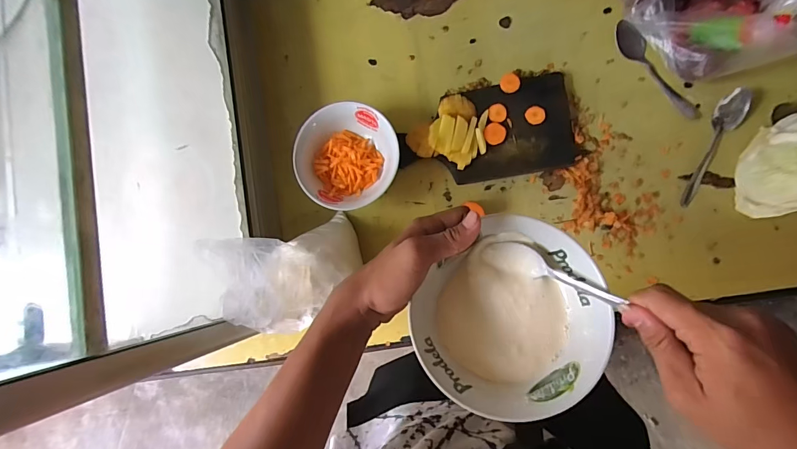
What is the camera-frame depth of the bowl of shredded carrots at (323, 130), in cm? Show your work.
Opposite edges: (345, 101), (345, 211)
True size parallel to the image plane: about 16.3 cm
Size in pixels = 211 - 101 = 110 px
Focal length: about 400 px
Depth = focal length * true size / size in pixels = 400 * 16.3 / 110 = 59.3 cm
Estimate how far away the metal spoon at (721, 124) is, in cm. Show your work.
Opposite edges: (753, 90), (680, 203)
True size parallel to the image plane: about 18.5 cm
Size in pixels = sqrt((753 - 680)^2 + (203 - 90)^2) = 135 px
Depth = focal length * true size / size in pixels = 400 * 18.5 / 135 = 54.8 cm
